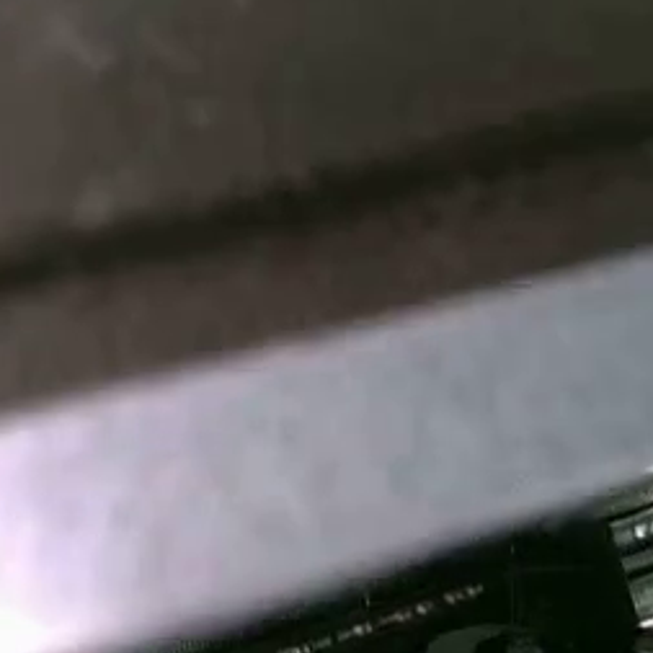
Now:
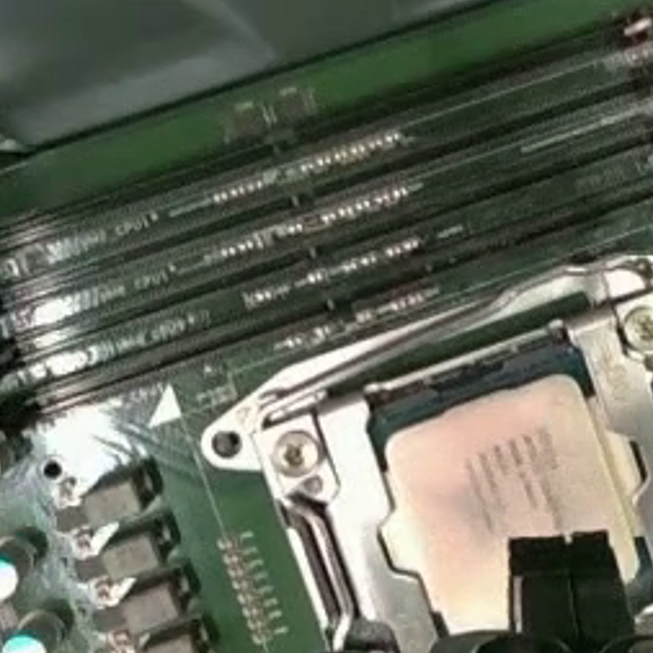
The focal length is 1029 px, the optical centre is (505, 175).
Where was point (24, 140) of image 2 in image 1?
hidden
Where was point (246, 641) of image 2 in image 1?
out of view
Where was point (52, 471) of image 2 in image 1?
out of view
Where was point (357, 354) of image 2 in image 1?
out of view
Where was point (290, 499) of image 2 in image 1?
out of view
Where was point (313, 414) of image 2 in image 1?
out of view
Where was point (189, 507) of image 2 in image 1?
out of view
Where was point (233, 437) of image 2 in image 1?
out of view
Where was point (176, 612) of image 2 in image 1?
out of view
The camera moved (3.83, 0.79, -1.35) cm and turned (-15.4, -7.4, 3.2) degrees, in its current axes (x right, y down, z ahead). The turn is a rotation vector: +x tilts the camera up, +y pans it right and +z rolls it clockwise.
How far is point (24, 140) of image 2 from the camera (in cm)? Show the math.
Same point in image 1: hidden, so can't triangulate
Estimated depth: about 18.8 cm
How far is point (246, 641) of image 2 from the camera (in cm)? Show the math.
Same point in image 1: out of view, so can't triangulate
Estimated depth: about 19.3 cm
